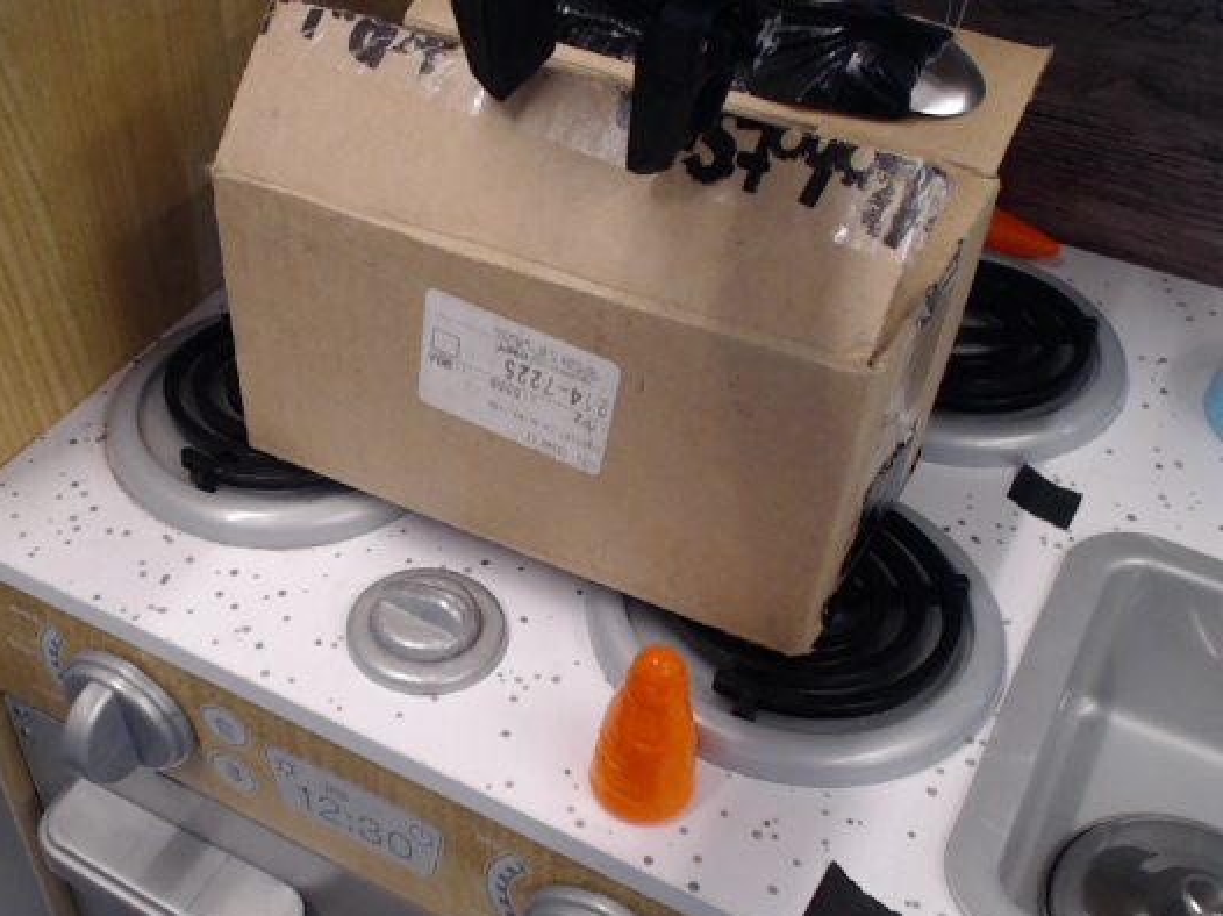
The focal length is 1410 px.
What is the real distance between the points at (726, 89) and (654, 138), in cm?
2.4
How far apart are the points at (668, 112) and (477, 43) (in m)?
0.063
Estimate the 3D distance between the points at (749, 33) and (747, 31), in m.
0.001
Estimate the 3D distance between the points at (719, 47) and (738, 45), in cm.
0.6
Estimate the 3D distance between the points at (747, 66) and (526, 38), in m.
0.078
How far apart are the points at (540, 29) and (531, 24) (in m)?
0.006
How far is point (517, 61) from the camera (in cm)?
39.1
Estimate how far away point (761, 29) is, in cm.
32.9
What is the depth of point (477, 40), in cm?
38.0
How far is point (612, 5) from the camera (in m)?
0.350
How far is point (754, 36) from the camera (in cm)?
32.8
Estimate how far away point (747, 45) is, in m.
0.330
